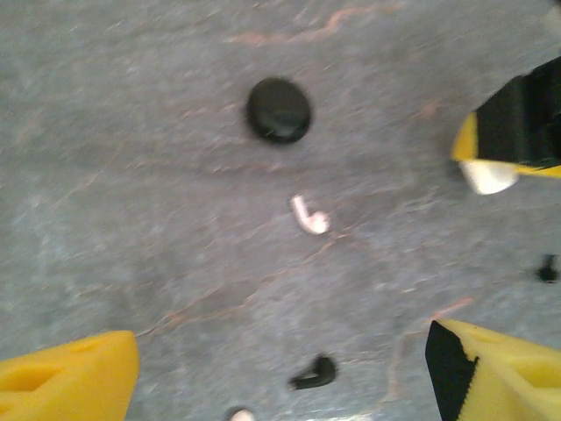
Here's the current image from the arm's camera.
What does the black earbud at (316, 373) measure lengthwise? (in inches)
1.2 inches
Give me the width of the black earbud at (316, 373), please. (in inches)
0.6 inches
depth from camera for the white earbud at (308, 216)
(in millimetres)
254 millimetres
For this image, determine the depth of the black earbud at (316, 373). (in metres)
0.233 metres
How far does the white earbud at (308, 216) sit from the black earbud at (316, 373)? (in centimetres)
10.8 centimetres
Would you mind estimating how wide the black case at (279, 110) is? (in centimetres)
4.7 centimetres
